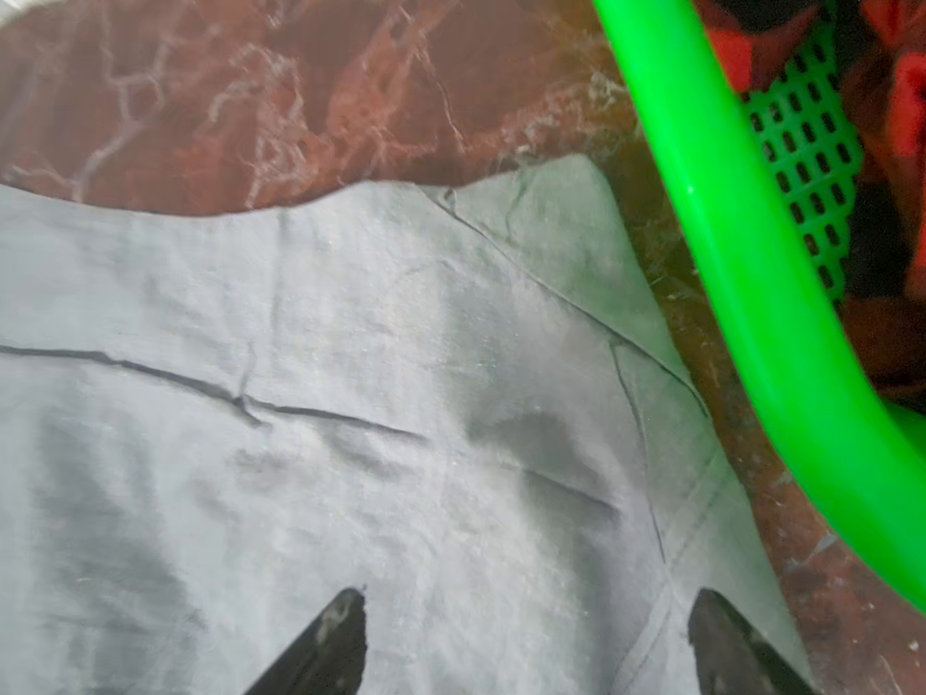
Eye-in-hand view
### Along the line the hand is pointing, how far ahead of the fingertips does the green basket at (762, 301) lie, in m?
0.010 meters

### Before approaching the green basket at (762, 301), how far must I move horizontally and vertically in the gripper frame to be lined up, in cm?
4.2 centimeters to the right; 6.1 centimeters up

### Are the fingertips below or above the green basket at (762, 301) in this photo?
below

